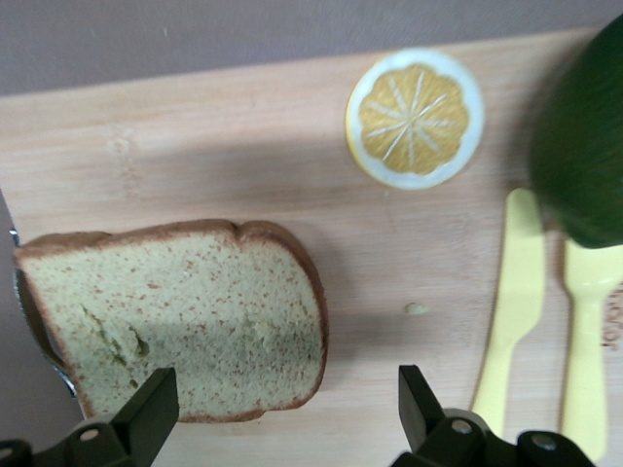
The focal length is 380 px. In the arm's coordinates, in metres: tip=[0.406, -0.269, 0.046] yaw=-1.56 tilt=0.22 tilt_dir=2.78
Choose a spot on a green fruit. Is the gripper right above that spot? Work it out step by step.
Green fruit: at (584, 145)
Where the gripper would land: (295, 339)
Gap right in the picture ≈ 0.099 m
Gap up in the picture ≈ 0.097 m
Picture right, in the arm's axes = (cos(yaw), sin(yaw)) = (cos(-1.56), sin(-1.56)) = (0.011, -1.000)
Picture up, in the arm's axes = (-sin(yaw), cos(yaw)) = (1.000, 0.011)
Move = gap right × picture right + gap up × picture up = 0.099 × (0.011, -1.000) + 0.097 × (1.000, 0.011) = (0.098, -0.098) m
New position = tip + move = (0.406, -0.269) + (0.098, -0.098) = (0.504, -0.367) m
Length of the move = √(0.098² + (-0.098)²) = 0.139 m
Lined up (within 0.02 m)? 0.139 ≥ 0.02, so no
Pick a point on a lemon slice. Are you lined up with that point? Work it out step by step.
Lemon slice: at (417, 116)
Where the gripper would land: (295, 339)
Gap right in the picture ≈ 0.054 m
Gap up in the picture ≈ 0.105 m
Picture right, in the arm's axes = (cos(yaw), sin(yaw)) = (cos(-1.56), sin(-1.56)) = (0.011, -1.000)
Picture up, in the arm's axes = (-sin(yaw), cos(yaw)) = (1.000, 0.011)
Move = gap right × picture right + gap up × picture up = 0.054 × (0.011, -1.000) + 0.105 × (1.000, 0.011) = (0.106, -0.053) m
New position = tip + move = (0.406, -0.269) + (0.106, -0.053) = (0.512, -0.322) m
Length of the move = √(0.106² + (-0.053)²) = 0.119 m
Lined up (within 0.02 m)? 0.119 ≥ 0.02, so no
